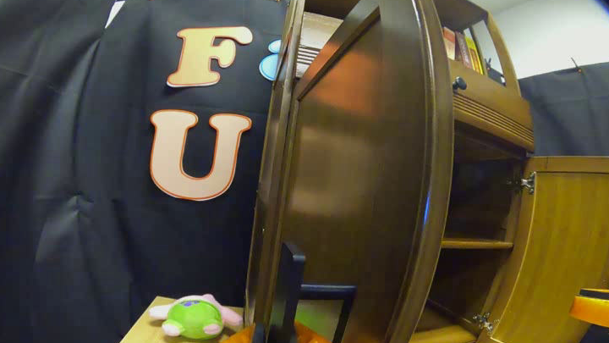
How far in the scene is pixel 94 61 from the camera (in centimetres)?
69.4

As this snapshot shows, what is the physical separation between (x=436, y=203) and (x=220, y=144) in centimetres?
75.7

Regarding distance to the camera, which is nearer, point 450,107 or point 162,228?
point 450,107

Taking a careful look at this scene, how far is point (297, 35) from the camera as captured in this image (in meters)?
0.370

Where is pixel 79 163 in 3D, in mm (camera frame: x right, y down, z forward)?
(-717, -58, 655)

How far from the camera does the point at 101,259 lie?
2.235ft

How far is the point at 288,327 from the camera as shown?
0.325 ft

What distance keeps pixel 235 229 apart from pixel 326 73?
653 mm

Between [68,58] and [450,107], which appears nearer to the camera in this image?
[450,107]

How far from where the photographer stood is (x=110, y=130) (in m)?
0.755

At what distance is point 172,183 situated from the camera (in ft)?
2.502

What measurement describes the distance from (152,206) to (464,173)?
98.1cm

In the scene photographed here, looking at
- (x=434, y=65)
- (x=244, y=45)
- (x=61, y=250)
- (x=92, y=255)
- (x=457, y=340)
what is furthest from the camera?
(x=244, y=45)

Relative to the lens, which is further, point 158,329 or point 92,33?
point 92,33

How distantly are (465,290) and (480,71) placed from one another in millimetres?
696

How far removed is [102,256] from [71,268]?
140mm

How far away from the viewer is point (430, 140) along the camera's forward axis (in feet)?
0.350

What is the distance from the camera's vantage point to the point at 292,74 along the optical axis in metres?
0.358

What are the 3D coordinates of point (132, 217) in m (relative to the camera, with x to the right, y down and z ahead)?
(-0.580, 0.163, 0.770)

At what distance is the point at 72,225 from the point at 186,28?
0.893 m

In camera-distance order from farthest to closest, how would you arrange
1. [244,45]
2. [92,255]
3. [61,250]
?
[244,45]
[92,255]
[61,250]

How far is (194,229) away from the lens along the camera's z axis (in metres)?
0.780

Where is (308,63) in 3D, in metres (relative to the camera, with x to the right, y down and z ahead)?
(0.009, -0.181, 0.370)
